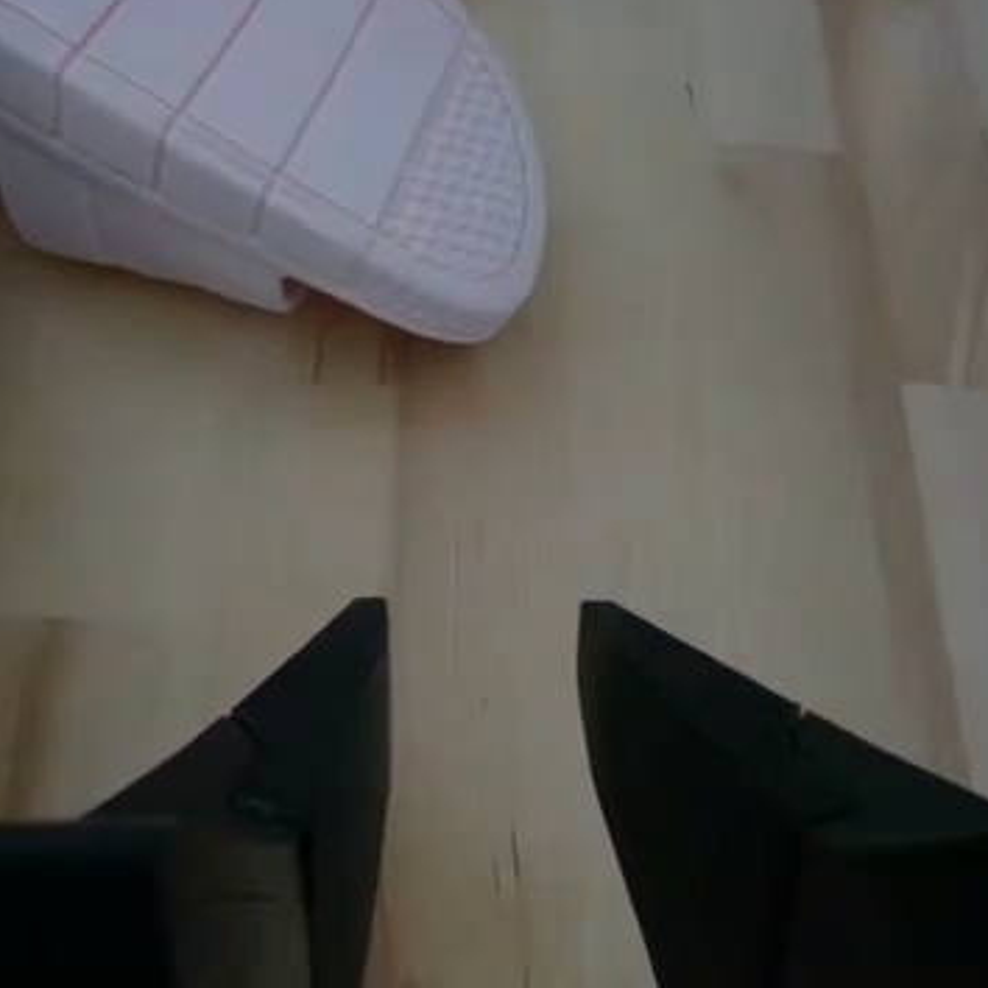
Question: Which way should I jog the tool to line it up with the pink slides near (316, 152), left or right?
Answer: left

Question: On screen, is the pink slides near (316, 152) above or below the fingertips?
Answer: above

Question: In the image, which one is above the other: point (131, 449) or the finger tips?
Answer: point (131, 449)

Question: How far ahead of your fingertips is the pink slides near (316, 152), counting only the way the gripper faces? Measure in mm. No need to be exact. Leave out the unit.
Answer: 102

